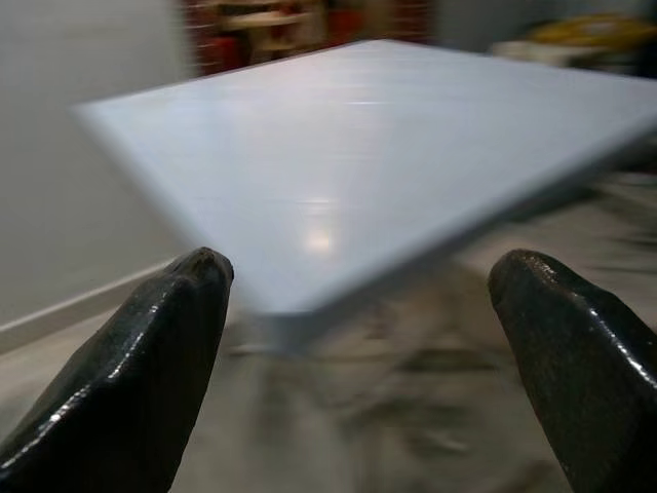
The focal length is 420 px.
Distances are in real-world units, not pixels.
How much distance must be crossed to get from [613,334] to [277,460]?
3.158 ft

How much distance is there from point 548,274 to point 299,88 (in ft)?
2.615

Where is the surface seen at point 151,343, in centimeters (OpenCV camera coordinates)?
(-2.7, 1.7, 6.5)

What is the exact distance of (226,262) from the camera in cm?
10.6

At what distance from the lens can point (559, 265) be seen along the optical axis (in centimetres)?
8.7

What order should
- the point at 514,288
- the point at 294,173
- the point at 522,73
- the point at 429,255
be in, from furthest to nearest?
the point at 522,73 > the point at 294,173 > the point at 429,255 > the point at 514,288

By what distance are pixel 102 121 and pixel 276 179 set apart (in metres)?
0.510

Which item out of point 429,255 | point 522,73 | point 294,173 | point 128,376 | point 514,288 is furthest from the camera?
point 522,73

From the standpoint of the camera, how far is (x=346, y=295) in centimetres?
30.1

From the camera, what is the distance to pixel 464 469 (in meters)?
0.840

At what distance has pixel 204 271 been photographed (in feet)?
0.290

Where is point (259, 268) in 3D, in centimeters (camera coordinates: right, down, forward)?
(-5.4, 2.6, 33.5)

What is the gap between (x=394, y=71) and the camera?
2.872ft

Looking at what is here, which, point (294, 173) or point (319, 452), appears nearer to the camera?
point (294, 173)

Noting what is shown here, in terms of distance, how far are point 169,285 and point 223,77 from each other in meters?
0.957

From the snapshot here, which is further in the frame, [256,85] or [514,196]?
[256,85]

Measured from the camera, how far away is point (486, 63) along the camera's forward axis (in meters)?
0.895

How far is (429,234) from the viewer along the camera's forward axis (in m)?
0.357

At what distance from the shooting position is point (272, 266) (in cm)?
33.7

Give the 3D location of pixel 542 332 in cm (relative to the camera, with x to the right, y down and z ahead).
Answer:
(4.2, 1.9, 8.0)

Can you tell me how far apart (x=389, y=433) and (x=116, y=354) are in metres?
0.974

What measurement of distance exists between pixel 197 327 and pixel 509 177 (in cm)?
42.0

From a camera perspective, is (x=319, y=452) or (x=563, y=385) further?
(x=319, y=452)
